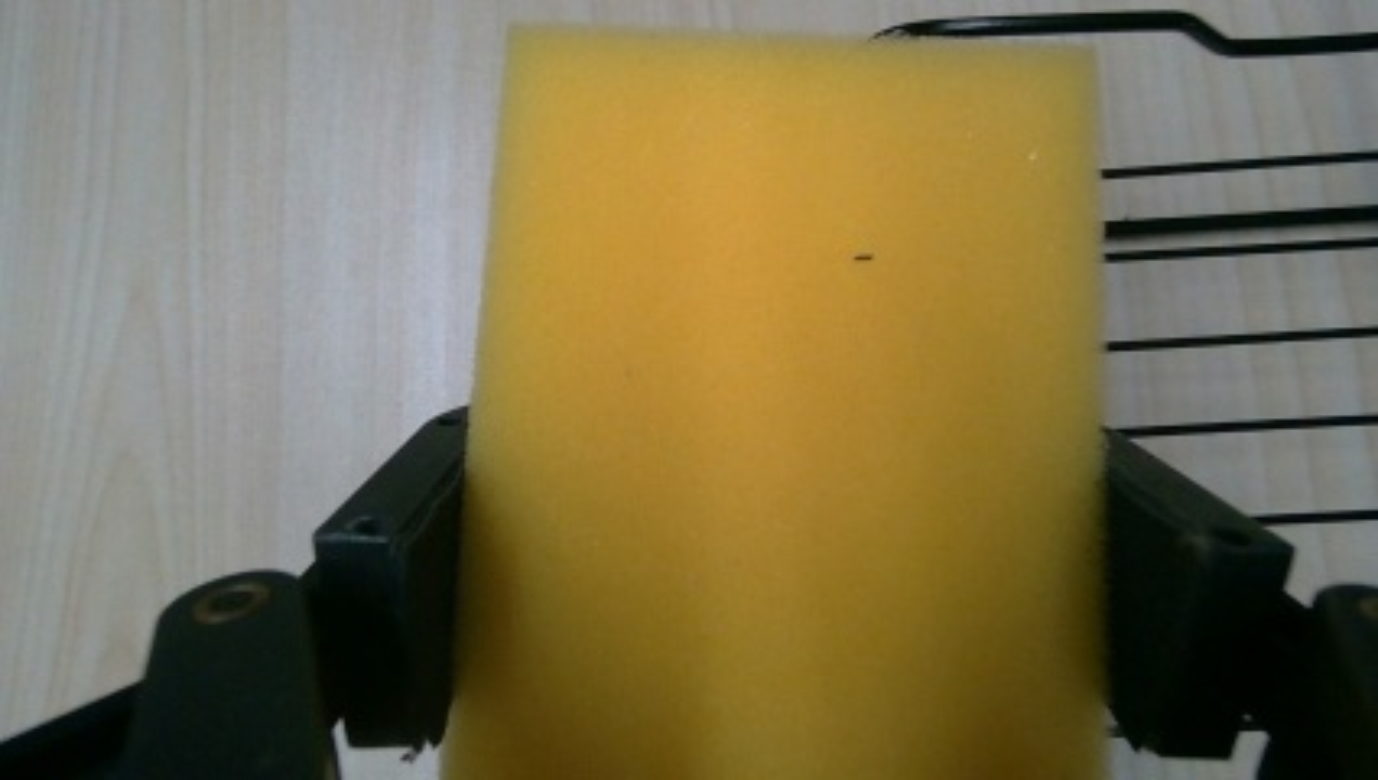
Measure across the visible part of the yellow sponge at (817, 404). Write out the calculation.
True size ≈ 6.7 cm
Opposite edges: (472, 404), (1096, 404)
Size in pixels = 1096 - 472 = 624 px
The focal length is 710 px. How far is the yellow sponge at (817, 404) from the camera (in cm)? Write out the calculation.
Depth = focal length · true size / size in pixels = 710 · 6.7 / 624 = 7.6 cm
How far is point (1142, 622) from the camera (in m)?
0.070
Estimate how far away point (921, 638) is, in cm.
7.3
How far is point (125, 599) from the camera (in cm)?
16.9
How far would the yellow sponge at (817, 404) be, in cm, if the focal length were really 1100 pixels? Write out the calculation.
Depth = focal length · true size / size in pixels = 1100 · 6.7 / 624 = 11.8 cm
